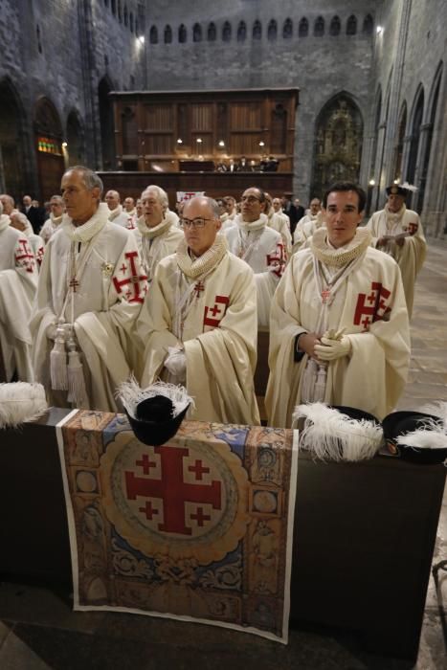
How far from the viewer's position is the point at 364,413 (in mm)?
1985

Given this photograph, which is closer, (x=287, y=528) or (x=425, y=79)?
(x=287, y=528)

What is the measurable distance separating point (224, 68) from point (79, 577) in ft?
103

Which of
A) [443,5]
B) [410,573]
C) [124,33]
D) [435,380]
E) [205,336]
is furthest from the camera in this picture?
[124,33]

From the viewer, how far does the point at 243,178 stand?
48.3ft

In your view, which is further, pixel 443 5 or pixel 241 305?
pixel 443 5

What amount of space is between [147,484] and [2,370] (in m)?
3.14

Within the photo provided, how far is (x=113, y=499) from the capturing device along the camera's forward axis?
1968 mm

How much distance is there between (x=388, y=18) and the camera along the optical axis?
76.5 ft

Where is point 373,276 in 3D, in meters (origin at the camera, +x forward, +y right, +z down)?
(2.66, 0.91, -0.35)

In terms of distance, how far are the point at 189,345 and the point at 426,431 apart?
140cm

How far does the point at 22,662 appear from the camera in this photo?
1.88 metres

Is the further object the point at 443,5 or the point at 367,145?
the point at 367,145

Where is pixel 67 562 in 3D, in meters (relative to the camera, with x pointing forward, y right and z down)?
(2.13, -0.75, 1.10)

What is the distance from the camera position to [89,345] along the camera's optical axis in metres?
2.97

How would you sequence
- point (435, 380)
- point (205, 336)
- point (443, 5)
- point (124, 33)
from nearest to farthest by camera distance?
point (205, 336) < point (435, 380) < point (443, 5) < point (124, 33)

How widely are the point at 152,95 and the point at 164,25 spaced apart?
1368 cm

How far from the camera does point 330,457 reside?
5.57 feet

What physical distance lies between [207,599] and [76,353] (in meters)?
1.68

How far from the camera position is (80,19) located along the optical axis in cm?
2116

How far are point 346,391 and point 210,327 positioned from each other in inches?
36.8

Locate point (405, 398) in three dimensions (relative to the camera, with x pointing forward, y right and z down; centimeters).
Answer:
(469, 193, 68)

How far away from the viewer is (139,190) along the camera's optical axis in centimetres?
1523
